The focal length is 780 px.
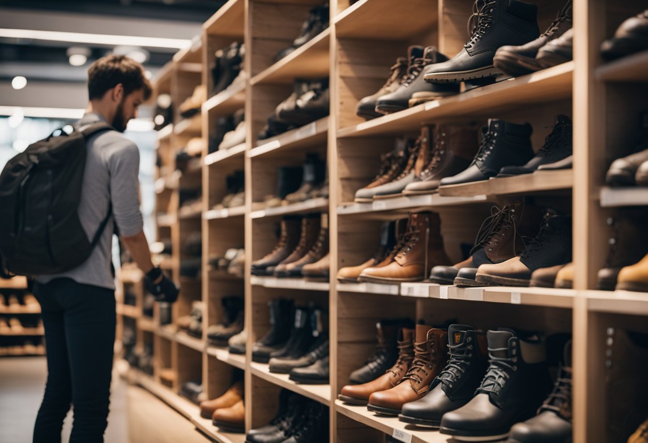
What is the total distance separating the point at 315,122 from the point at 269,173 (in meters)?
0.93

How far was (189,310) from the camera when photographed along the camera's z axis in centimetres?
571

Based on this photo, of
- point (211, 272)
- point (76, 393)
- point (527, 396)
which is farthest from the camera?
point (211, 272)

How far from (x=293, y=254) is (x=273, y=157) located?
74cm

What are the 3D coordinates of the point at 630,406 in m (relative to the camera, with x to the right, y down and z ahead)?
(0.73, 0.44, 1.86)

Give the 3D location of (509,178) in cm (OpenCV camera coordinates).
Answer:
(50, -12, 209)

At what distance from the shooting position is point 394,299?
331cm

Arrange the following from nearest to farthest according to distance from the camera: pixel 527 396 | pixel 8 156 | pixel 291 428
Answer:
1. pixel 527 396
2. pixel 291 428
3. pixel 8 156

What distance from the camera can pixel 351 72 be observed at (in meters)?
3.24

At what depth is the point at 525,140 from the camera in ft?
7.64

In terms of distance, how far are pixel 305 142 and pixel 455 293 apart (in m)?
1.64

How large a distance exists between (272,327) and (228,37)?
2104 millimetres

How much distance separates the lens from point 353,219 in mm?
3207

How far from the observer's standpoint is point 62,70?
9.75 meters

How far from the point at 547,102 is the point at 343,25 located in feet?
3.17

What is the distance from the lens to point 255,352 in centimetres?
393

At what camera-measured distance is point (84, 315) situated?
2.63 m

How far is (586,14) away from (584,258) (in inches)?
22.6

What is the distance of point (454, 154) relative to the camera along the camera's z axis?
263cm

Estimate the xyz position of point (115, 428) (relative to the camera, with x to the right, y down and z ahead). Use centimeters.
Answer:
(-125, 124, 467)

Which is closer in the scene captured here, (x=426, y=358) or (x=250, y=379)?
(x=426, y=358)

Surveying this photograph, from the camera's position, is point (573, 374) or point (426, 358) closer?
point (573, 374)

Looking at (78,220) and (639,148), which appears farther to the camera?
(78,220)
